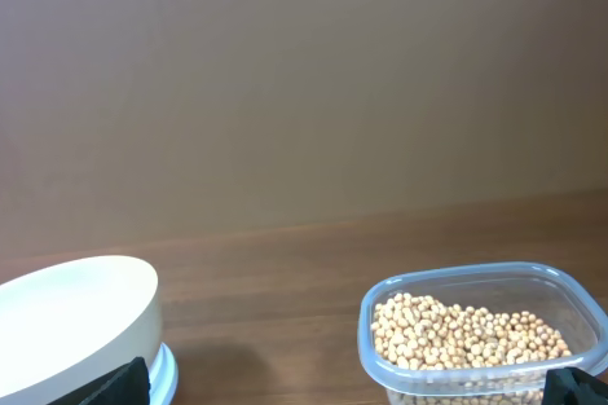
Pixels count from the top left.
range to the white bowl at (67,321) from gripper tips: 37.5 cm.
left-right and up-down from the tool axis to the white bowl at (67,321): Left 25.4 cm / down 15.4 cm.
